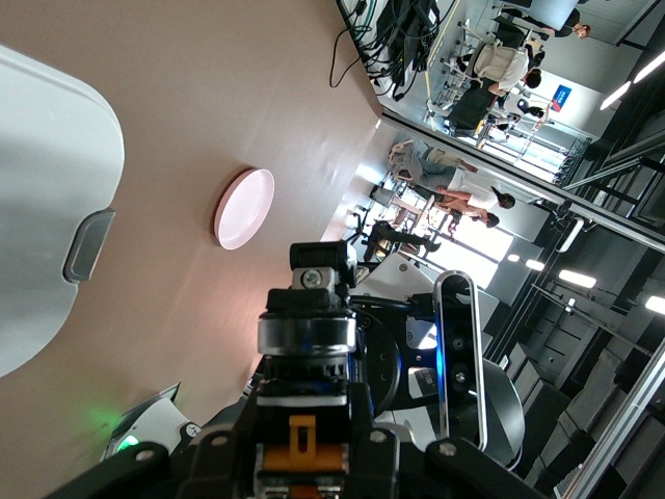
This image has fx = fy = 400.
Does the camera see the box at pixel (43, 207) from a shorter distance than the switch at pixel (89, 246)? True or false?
True
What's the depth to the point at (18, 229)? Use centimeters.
26.5 centimeters
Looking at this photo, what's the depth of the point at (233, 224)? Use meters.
0.837 meters
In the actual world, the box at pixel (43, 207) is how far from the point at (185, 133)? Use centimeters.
35.1 centimeters
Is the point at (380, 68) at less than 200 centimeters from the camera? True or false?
True
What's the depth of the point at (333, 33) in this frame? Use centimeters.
84.2 centimeters
